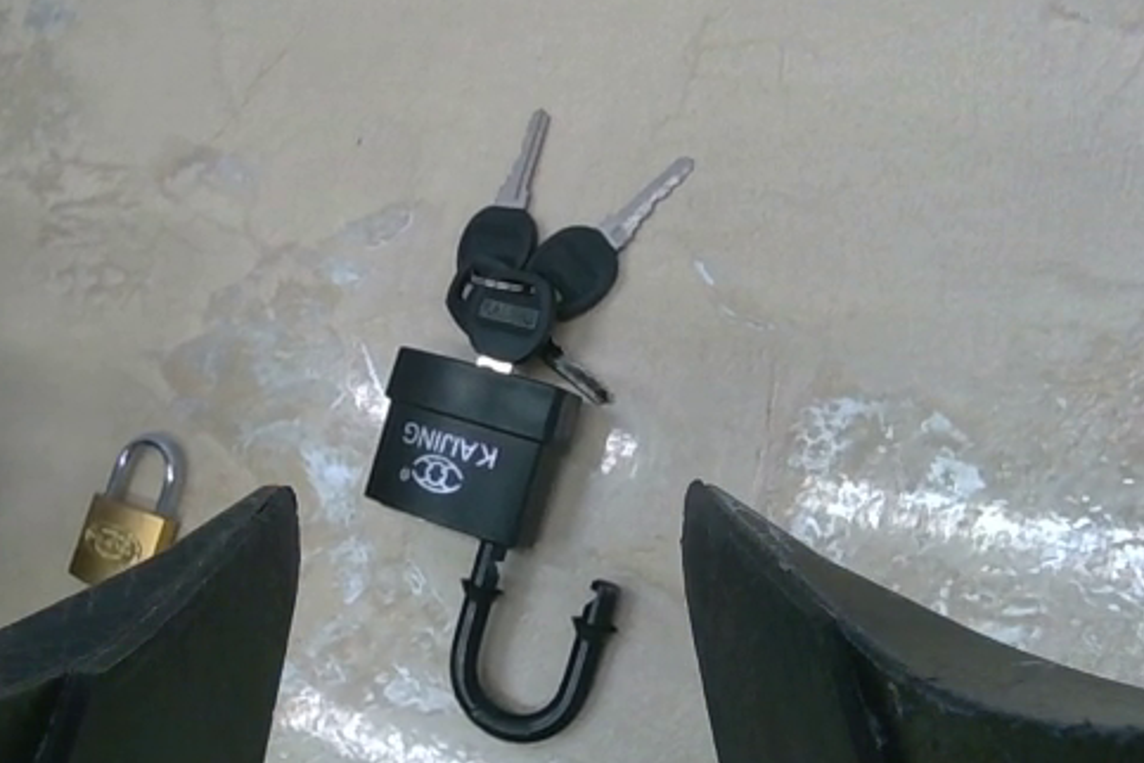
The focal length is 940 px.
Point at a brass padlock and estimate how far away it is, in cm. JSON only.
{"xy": [126, 534], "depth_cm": 32.8}
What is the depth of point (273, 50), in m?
0.37
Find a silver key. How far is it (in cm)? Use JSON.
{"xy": [621, 223], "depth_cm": 29.0}
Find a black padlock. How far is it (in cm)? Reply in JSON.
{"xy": [472, 437], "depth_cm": 26.5}
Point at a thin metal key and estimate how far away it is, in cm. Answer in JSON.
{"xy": [500, 235], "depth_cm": 30.0}
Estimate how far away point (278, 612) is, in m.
0.13
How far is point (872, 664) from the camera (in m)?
0.08
